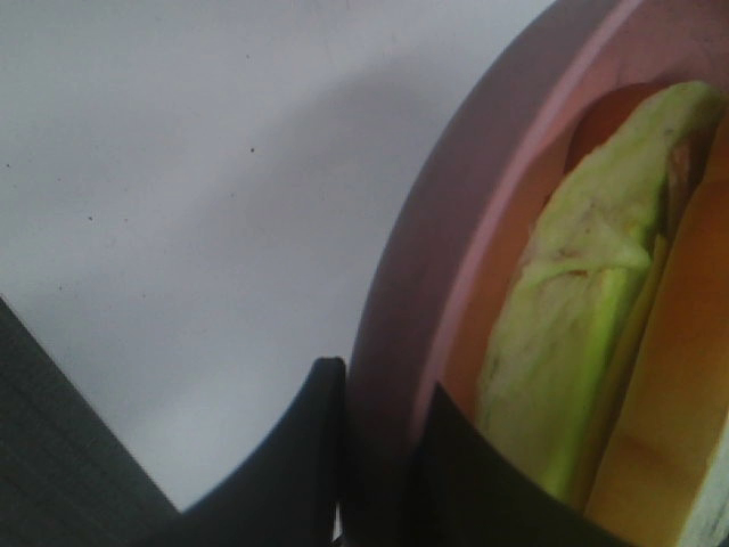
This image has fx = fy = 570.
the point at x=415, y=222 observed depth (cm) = 8.8
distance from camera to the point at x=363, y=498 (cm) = 8.8
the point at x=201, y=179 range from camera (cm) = 25.1
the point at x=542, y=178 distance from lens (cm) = 12.5
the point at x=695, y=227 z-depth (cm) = 12.2
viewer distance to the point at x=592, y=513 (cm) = 12.9
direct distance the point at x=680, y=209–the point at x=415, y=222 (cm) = 7.4
